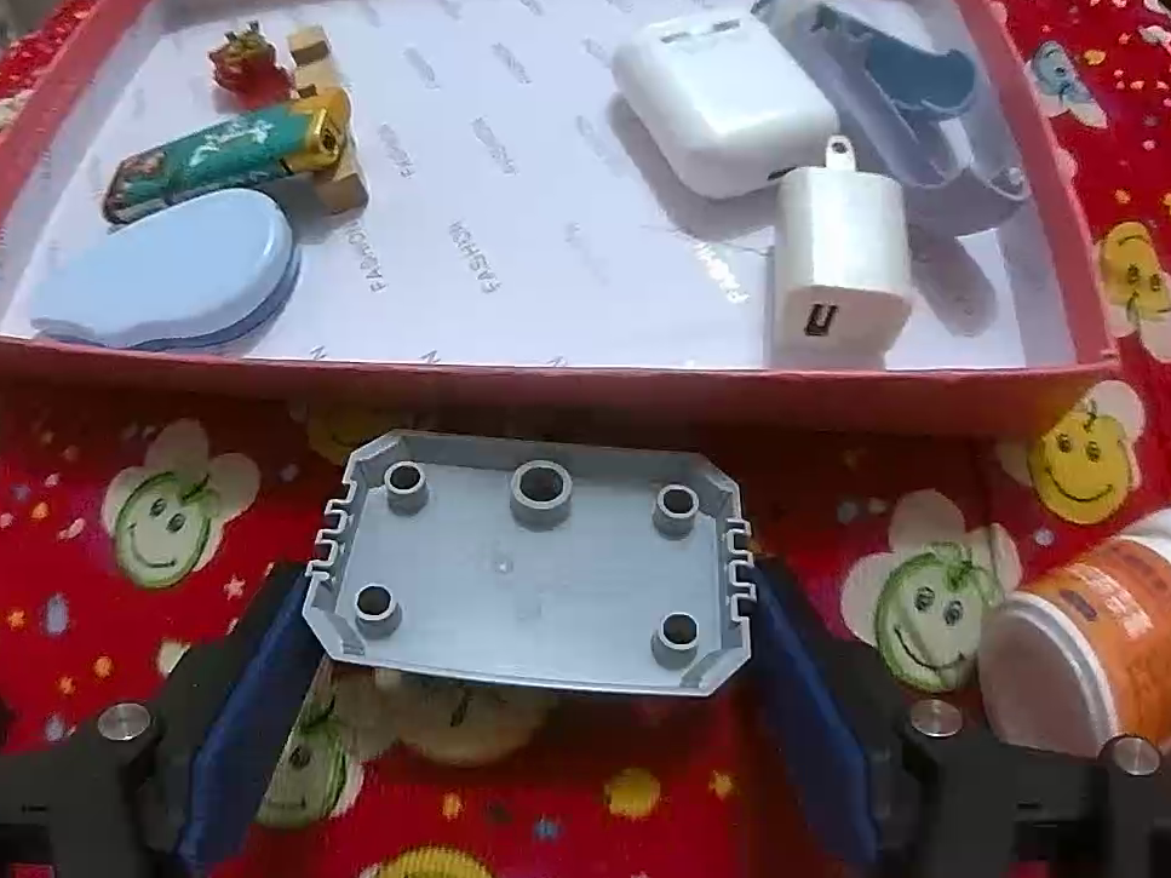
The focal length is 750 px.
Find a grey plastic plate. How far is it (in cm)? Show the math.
Position in the image: (534, 569)
Endpoints: (314, 548), (749, 582)
Span in pixels = sqrt((749 - 314)^2 + (582 - 548)^2) = 436 px
Physical span ≈ 6.9 cm
Distance = focal length * physical span / span in pixels = 750 * 6.9 / 436 = 11.9 cm
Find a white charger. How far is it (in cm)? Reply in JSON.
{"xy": [838, 267], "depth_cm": 12.7}
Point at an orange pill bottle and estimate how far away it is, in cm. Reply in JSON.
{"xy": [1128, 641], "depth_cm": 7.8}
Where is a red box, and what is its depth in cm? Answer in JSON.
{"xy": [484, 395], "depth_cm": 13.0}
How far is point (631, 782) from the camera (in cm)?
11.4
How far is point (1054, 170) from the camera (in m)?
0.126
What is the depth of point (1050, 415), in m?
0.121
